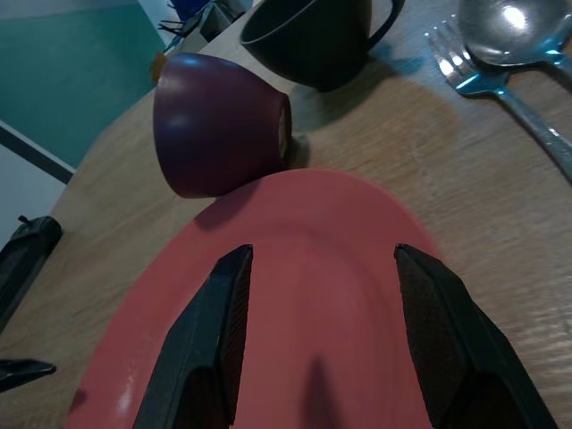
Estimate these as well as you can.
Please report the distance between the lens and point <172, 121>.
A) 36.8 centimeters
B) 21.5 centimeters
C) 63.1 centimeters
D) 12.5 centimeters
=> B
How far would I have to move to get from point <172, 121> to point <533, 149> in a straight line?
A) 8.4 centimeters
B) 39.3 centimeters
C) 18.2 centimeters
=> C
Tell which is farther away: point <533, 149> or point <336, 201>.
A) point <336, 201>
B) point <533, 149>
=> A
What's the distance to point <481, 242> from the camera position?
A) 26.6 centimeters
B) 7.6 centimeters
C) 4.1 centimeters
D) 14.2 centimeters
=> D
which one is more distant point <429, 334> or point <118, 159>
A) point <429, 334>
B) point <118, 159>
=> B
